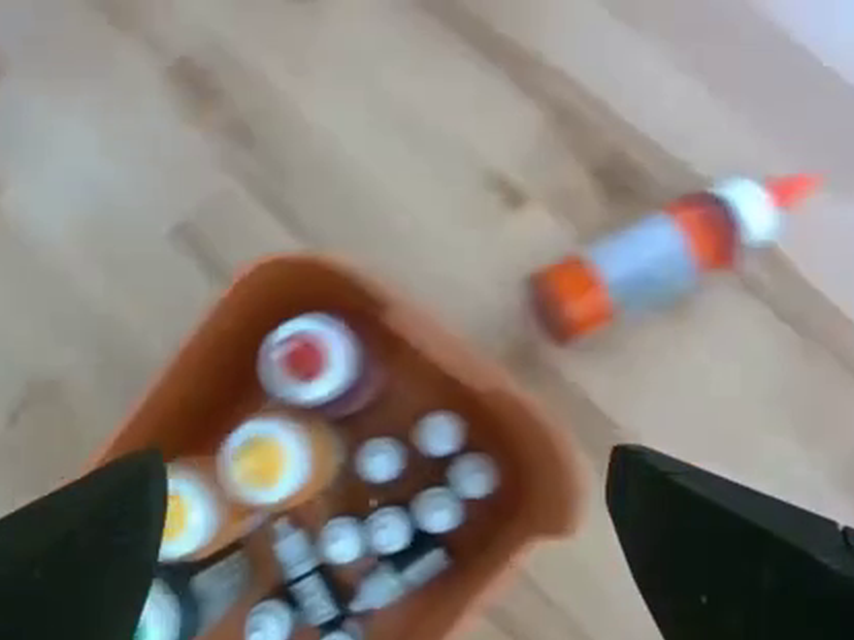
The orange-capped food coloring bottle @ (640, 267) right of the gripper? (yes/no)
yes
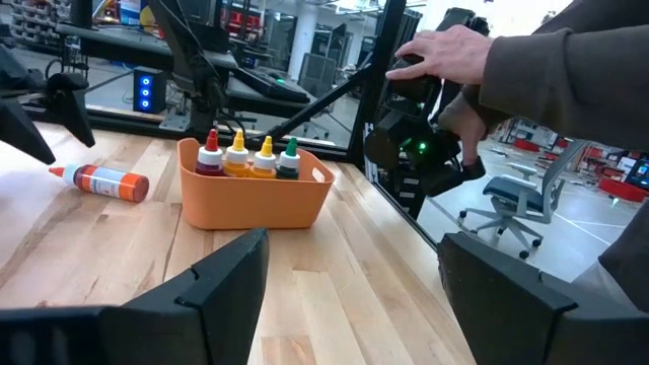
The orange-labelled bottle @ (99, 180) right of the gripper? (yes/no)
no
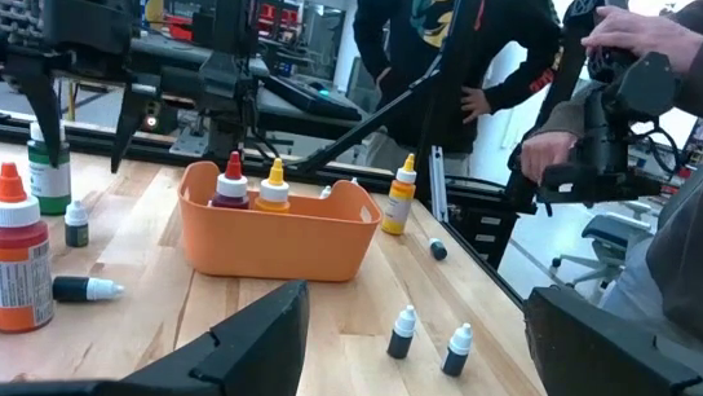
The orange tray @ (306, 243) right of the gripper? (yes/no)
no
